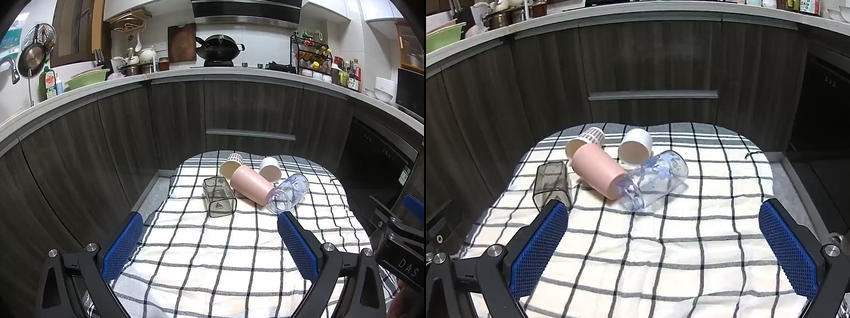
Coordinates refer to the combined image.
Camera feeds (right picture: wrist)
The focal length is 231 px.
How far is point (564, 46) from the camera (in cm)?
89.6
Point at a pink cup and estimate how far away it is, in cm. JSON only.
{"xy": [600, 172], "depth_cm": 39.6}
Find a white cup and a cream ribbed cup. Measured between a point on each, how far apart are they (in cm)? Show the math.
White cup: at (636, 146), depth ≈ 46.6 cm
Cream ribbed cup: at (585, 142), depth ≈ 46.1 cm
Difference in the image plane ≈ 10.7 cm
Depth difference = 46.6 - 46.1 = 0.5 cm
Total distance = √(difference in the image plane² + depth difference²) = √(10.7² + 0.5²) = 10.7 cm
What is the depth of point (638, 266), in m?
0.29
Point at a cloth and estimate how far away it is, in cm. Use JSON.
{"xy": [660, 271], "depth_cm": 28.6}
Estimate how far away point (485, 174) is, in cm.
75.1
